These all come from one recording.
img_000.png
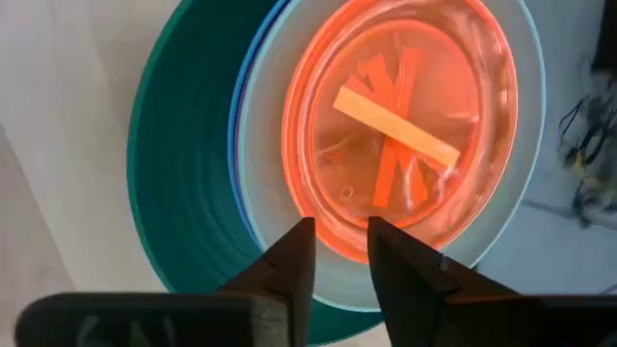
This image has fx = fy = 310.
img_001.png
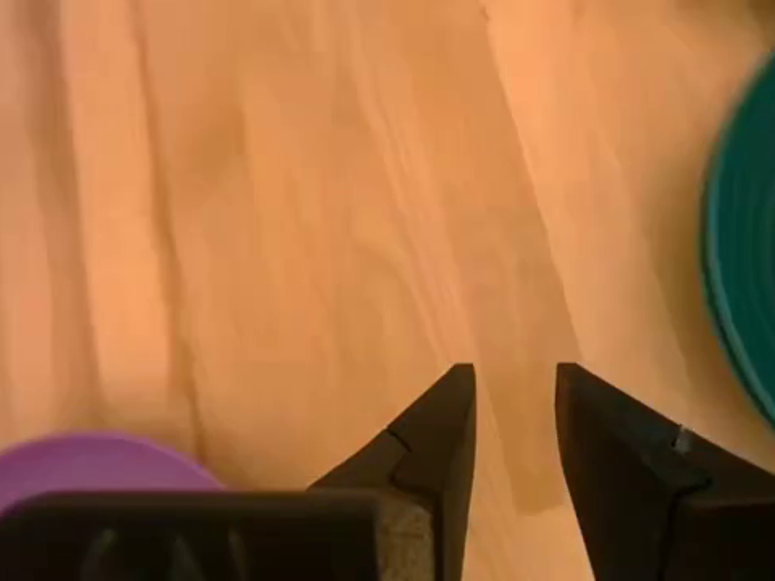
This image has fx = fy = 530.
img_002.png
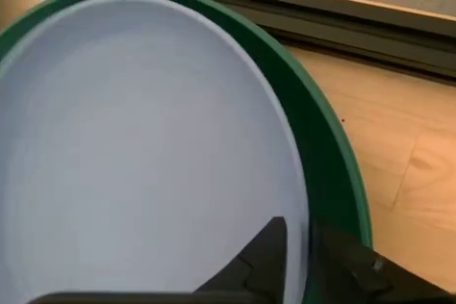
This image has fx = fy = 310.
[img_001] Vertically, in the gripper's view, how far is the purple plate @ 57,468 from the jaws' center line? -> 10.1 centimeters down
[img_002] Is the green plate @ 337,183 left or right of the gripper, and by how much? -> 1.9 centimeters to the right
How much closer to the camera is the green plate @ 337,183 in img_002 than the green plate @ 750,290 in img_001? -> 9.2 centimeters
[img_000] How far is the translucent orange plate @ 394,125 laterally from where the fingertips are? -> 3.9 centimeters to the right
